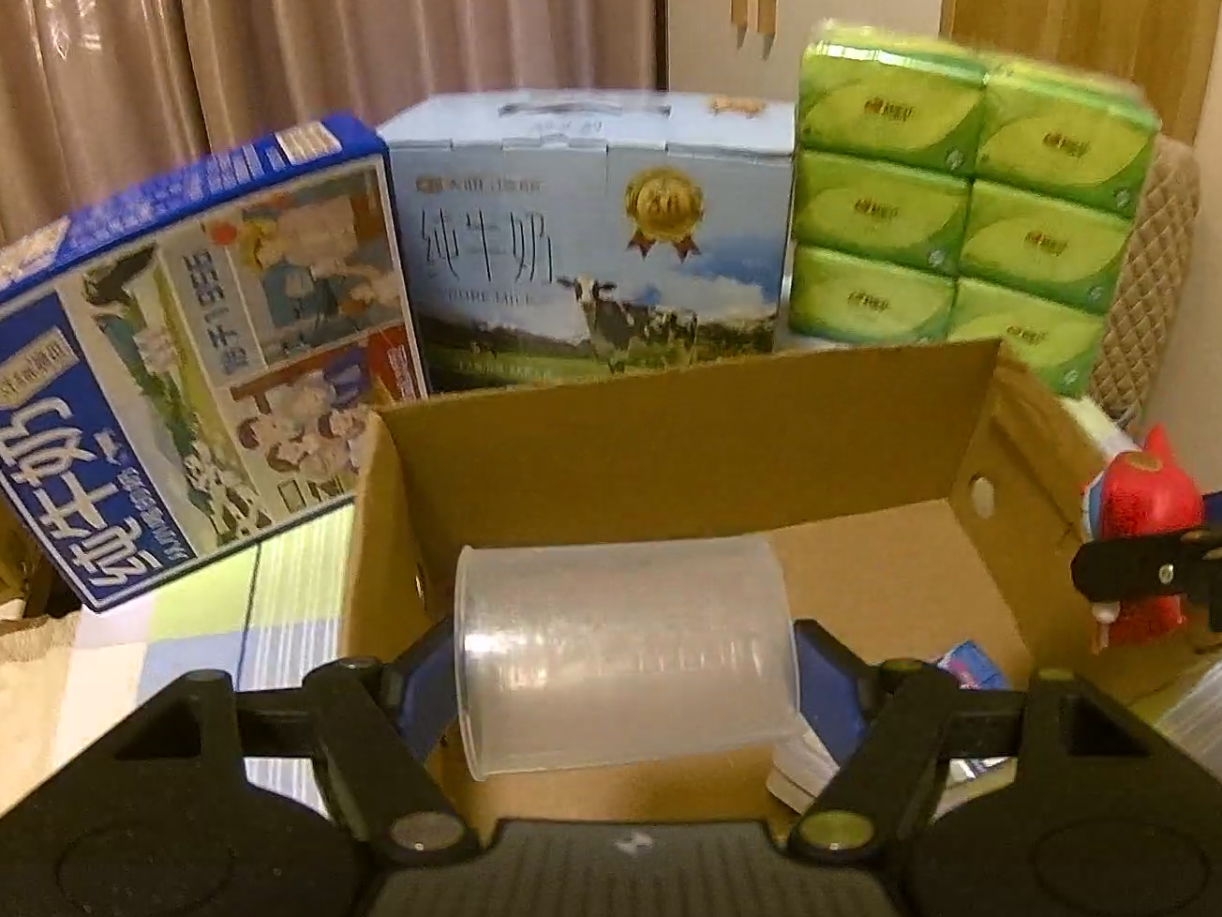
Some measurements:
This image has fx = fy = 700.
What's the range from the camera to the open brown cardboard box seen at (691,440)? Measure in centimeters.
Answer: 35.0cm
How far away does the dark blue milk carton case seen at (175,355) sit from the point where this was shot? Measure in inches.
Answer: 12.1in
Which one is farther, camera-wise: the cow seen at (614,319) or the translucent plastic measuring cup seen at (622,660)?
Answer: the cow
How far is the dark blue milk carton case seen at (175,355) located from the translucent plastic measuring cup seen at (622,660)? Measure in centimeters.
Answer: 31.0cm
